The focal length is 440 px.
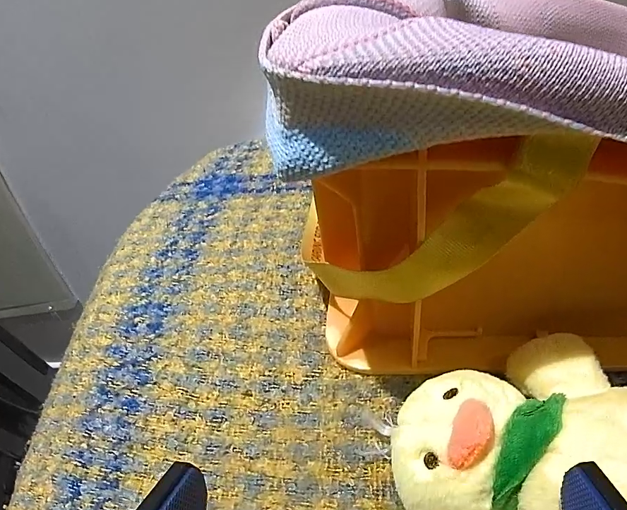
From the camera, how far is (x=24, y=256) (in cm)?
57.2

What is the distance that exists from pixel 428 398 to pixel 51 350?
32.98 inches

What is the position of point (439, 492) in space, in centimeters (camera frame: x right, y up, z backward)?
(3.8, -7.2, -11.4)

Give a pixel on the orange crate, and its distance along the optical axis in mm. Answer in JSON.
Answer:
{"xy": [601, 267], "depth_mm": 140}

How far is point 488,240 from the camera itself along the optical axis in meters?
0.124

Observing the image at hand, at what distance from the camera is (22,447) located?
509mm

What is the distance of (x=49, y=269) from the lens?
1.932ft

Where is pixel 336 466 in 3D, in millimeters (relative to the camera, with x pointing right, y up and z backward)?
(7, -83, -157)

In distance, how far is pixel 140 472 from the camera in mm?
167

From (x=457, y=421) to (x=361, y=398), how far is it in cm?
6.3

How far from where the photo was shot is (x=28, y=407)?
524 mm

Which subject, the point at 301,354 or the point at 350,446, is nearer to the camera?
the point at 350,446

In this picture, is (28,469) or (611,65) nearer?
(611,65)

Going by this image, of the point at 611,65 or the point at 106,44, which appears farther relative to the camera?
the point at 106,44

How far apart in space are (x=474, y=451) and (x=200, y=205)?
264 mm

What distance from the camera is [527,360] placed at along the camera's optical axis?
144mm

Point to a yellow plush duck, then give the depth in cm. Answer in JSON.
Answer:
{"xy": [544, 465], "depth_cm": 10.1}

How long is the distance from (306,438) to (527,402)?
91mm

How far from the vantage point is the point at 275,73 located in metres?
0.102
